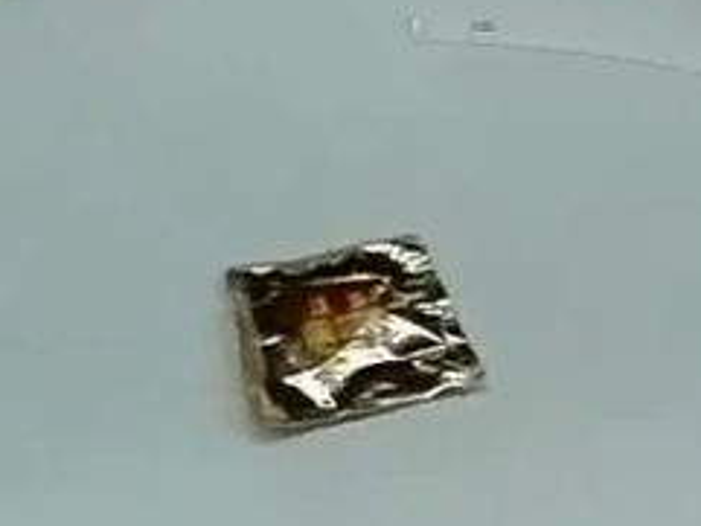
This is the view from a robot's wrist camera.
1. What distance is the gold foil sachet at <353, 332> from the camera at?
About 17.5 cm.
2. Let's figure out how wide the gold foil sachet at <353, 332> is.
About 6.2 cm.
